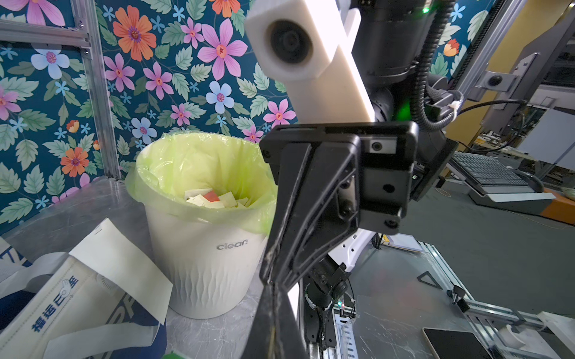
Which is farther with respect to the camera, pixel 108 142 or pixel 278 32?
pixel 108 142

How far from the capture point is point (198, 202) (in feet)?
1.605

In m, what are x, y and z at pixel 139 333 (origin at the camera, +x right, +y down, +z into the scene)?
(-0.179, 0.186, 0.260)

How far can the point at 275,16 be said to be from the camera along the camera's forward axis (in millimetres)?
90

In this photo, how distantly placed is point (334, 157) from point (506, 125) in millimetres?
563

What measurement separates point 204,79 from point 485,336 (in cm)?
106.3

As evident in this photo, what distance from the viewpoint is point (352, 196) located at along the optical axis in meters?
0.132

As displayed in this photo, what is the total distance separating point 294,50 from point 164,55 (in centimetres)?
64.8

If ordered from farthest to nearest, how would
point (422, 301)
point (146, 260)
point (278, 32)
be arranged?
point (422, 301) → point (146, 260) → point (278, 32)

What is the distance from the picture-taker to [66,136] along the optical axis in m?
0.582

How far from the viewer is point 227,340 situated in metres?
0.411

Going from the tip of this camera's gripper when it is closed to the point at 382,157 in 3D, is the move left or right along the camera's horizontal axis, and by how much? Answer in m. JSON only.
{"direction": "right", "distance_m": 0.067}

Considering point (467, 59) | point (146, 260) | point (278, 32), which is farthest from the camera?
point (467, 59)

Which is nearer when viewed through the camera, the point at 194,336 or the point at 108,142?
the point at 194,336

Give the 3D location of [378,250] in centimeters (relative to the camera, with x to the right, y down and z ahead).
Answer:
(37.7, 24.4, 75.3)

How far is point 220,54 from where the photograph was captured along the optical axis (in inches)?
22.48

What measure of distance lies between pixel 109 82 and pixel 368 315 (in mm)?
988

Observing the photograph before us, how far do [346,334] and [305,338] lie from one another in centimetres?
10.7

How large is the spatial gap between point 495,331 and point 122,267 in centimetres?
94.6

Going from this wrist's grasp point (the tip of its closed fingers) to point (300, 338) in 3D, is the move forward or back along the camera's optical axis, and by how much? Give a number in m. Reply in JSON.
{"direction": "back", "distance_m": 0.031}

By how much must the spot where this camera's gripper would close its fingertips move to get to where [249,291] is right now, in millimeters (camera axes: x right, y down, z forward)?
(-71, 210, 412)

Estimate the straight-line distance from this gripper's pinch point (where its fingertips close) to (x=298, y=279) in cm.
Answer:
1.9

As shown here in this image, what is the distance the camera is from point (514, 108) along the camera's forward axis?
0.413m

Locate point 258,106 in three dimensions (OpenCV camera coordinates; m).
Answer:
(-0.062, -0.217, 0.630)

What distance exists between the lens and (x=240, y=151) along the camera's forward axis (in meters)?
0.477

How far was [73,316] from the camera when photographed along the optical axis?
0.217 m
